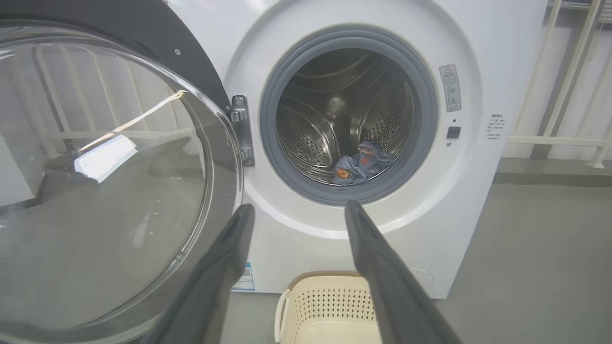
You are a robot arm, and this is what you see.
Less than 25 cm from the camera: is that where the surface at (252, 315) is? Answer yes or no.
=> No
If I'm looking through this camera, how far away is the cream basket at (330, 306)? In centimeters, please.
=> Approx. 59.5 cm
Need to know if the surface at (438, 252) is further from the camera than the surface at (77, 80). Answer yes or no.
=> Yes
Is the white washing machine at (469, 200) less than 34 cm out from the lens? Answer yes or no.
=> No
How far off is the surface at (551, 276) from whoever took this picture? In centimeters, please.
=> Approx. 70.8 cm
I'd like the distance from the camera to the surface at (277, 246). In centimeters, please.
=> Approx. 57.2 cm
